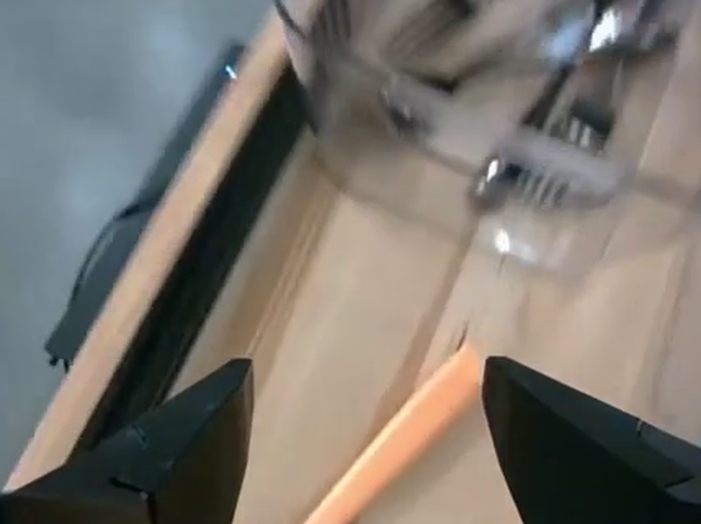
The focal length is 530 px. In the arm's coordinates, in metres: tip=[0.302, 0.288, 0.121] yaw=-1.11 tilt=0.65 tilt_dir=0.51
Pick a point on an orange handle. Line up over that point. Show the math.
Orange handle: at (389, 459)
Where the gripper would land: (362, 422)
Gap right in the picture ≈ 0.010 m
Gap up in the picture ≈ -0.015 m
Picture right, in the arm's axes = (cos(yaw), sin(yaw)) = (cos(-1.11), sin(-1.11)) = (0.445, -0.896)
Picture up, in the arm's axes = (-sin(yaw), cos(yaw)) = (0.896, 0.445)
Move = gap right × picture right + gap up × picture up = 0.010 × (0.445, -0.896) + (-0.015) × (0.896, 0.445) = (-0.009, -0.016) m
Target = tip + move = (0.302, 0.288) + (-0.009, -0.016) = (0.293, 0.272) m
Distance to move = √((-0.009)² + (-0.016)²) = 0.018 m
Lined up already (within 0.02 m)? 0.018 < 0.02, so yes
